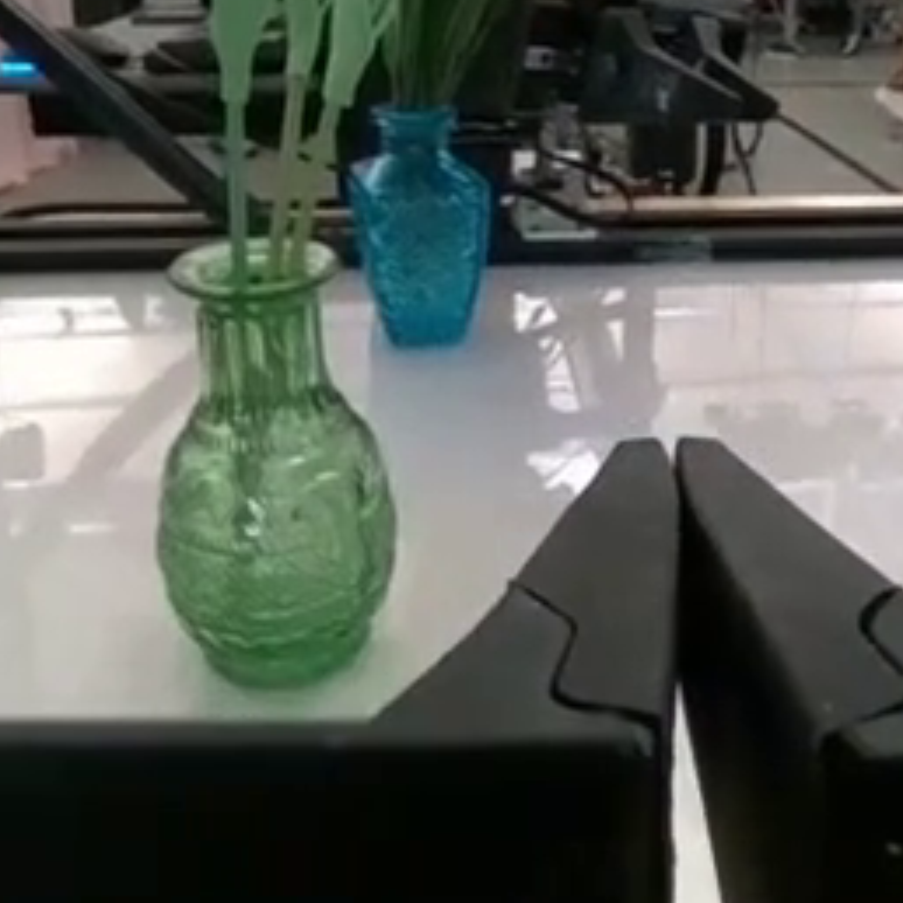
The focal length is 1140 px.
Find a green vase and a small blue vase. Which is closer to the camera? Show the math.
Green vase: pixel (274, 474), depth ≈ 34.0 cm
Small blue vase: pixel (421, 201), depth ≈ 60.5 cm
Comparison: 34.0 < 60.5
Answer: green vase
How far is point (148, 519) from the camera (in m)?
0.459
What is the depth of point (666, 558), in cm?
8.0
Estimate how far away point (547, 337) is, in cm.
64.9
